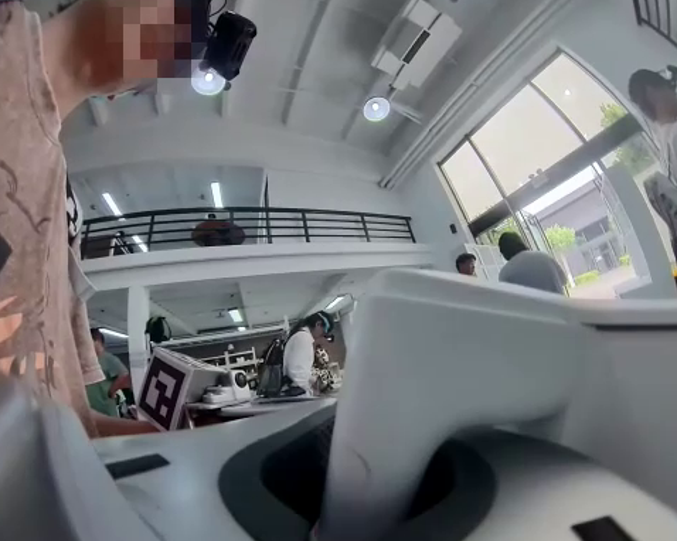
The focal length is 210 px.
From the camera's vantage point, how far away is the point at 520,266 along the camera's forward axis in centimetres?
111.3

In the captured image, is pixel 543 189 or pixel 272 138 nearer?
pixel 543 189

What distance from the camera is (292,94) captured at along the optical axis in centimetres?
333.1

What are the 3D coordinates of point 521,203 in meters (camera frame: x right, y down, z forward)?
(2.761, -1.096, 2.512)

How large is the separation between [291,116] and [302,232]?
7.812 feet

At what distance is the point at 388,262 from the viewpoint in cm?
352.7

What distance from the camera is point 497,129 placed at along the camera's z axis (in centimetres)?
270.0

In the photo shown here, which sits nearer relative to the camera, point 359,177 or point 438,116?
point 438,116

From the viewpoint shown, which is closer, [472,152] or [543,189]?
[543,189]

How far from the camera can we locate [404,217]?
164.61 inches

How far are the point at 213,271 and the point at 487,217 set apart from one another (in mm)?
4251

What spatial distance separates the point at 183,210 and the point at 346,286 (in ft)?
10.449

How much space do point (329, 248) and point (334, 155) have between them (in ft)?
7.728

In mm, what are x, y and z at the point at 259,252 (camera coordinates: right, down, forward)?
(-1058, -243, 2835)

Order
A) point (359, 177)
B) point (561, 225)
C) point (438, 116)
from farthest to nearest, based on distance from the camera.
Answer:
1. point (359, 177)
2. point (438, 116)
3. point (561, 225)

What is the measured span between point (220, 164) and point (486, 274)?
15.192ft

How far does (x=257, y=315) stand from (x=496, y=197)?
5.659m

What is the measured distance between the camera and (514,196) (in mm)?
2599

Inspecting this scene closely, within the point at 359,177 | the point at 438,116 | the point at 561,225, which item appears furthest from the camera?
the point at 359,177

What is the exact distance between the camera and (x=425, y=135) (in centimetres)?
336.3

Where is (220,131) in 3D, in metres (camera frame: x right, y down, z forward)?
(-2.299, -2.656, 3.516)

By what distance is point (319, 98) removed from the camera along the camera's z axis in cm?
343.1

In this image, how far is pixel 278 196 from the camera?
363.7cm
